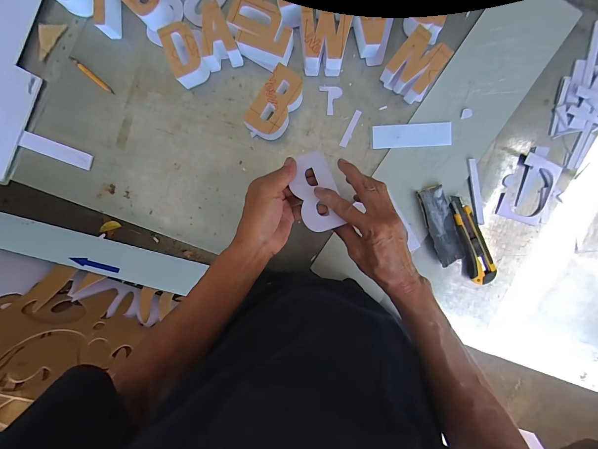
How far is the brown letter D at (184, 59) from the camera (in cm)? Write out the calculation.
Edges: (170, 23), (197, 86)
Actual size parallel to the image plane ≈ 11.3 cm
Size in the image = √((197 − 170)² + (86 − 23)²) = 69 px
Focal length ≈ 290 px
Depth = focal length × actual size ÷ size in the image = 290 × 11.3 ÷ 69 = 47.5 cm
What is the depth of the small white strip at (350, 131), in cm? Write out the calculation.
Edges: (360, 110), (341, 147)
Actual size parallel to the image plane ≈ 7.1 cm
Size in the image = √((360 − 341)² + (147 − 110)²) = 42 px
Depth = focal length × actual size ÷ size in the image = 290 × 7.1 ÷ 42 = 49.0 cm
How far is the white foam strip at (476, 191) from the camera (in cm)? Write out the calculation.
Edges: (470, 158), (480, 225)
Actual size parallel to the image plane ≈ 11.8 cm
Size in the image = √((480 − 470)² + (225 − 158)²) = 68 px
Depth = focal length × actual size ÷ size in the image = 290 × 11.8 ÷ 68 = 50.3 cm
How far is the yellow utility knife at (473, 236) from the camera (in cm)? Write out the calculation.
Edges: (449, 196), (485, 284)
Actual size parallel to the image plane ≈ 16.3 cm
Size in the image = √((485 − 449)² + (284 − 196)²) = 95 px
Depth = focal length × actual size ÷ size in the image = 290 × 16.3 ÷ 95 = 49.8 cm
